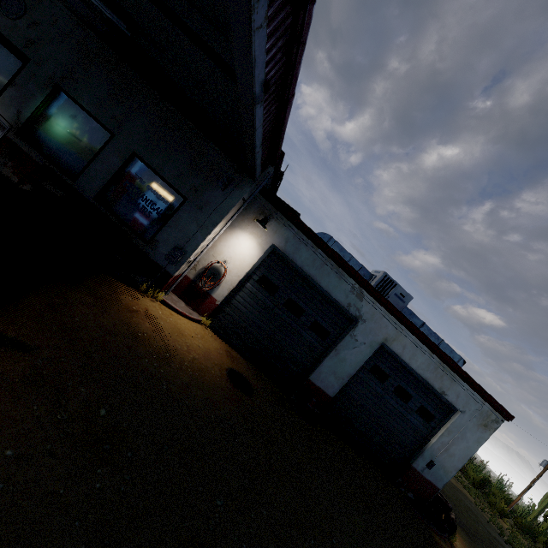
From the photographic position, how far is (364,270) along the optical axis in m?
9.62

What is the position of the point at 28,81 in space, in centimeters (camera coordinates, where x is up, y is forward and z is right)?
(459, 655, -586)

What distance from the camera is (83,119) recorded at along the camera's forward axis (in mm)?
6738

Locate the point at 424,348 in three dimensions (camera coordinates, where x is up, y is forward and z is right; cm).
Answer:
(-235, 868, 476)

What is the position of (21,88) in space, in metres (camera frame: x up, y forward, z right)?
(4.43, 6.55, -6.03)

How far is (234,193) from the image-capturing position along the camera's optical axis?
7.05 meters

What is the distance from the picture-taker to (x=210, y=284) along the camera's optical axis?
810 cm

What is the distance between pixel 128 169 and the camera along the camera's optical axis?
6.90m

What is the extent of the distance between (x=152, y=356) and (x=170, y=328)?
145cm

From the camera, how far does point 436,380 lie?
8.80 metres

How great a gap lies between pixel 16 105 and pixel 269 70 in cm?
730

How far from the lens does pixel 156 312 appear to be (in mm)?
6566

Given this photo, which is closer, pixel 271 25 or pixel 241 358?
pixel 271 25

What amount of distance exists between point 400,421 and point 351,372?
2501 millimetres

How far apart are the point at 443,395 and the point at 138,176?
11.1m

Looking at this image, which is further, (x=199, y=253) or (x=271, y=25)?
(x=199, y=253)

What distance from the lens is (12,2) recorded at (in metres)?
6.38

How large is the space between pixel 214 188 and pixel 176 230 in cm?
145

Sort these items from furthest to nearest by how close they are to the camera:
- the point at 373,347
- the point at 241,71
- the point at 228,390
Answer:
1. the point at 373,347
2. the point at 228,390
3. the point at 241,71

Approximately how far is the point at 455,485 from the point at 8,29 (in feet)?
110

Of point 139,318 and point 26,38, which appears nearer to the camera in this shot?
point 139,318

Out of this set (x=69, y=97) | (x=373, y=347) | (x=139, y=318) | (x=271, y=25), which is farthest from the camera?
(x=373, y=347)

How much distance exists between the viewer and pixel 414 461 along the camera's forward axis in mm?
9008
